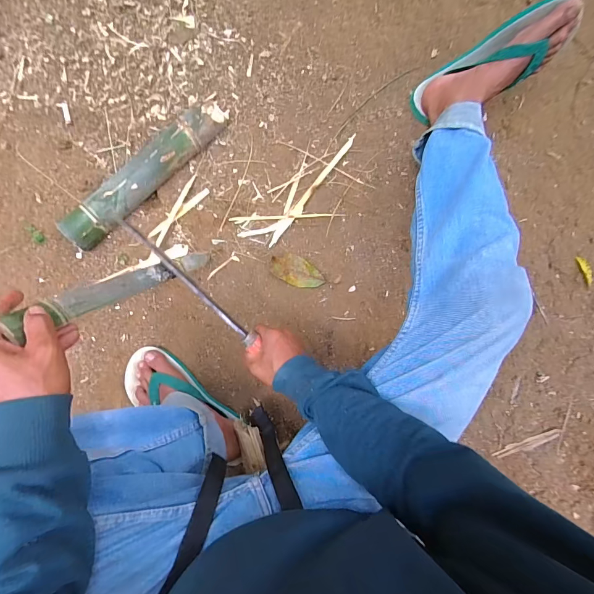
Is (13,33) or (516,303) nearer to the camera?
(516,303)

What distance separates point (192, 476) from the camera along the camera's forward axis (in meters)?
0.443

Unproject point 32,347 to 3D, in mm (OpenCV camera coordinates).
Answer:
(-217, 42, 292)

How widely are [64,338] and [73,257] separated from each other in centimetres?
33.7

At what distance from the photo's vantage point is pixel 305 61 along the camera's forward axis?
673 mm

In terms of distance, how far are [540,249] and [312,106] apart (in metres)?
0.544

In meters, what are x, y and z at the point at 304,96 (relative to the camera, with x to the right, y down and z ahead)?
(0.015, -0.366, 0.675)

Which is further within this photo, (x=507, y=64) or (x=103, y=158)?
(x=103, y=158)

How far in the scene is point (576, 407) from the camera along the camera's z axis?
2.383ft

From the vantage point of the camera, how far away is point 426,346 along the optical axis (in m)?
0.448

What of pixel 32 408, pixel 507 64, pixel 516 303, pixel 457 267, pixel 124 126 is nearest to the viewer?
pixel 32 408

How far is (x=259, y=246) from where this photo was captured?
0.657 m

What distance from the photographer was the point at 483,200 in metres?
0.512

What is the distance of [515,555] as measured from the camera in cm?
21.8

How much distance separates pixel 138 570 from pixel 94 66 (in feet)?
2.470

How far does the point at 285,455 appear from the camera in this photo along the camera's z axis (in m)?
0.451

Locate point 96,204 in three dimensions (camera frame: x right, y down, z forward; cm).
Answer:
(-32.8, -14.9, 59.7)

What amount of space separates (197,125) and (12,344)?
0.472 metres

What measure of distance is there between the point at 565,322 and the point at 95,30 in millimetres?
1037

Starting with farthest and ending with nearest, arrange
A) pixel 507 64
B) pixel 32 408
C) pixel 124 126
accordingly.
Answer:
1. pixel 124 126
2. pixel 507 64
3. pixel 32 408

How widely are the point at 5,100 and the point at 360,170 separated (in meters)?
0.627

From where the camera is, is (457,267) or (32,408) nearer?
(32,408)

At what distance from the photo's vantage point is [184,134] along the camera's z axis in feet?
2.023
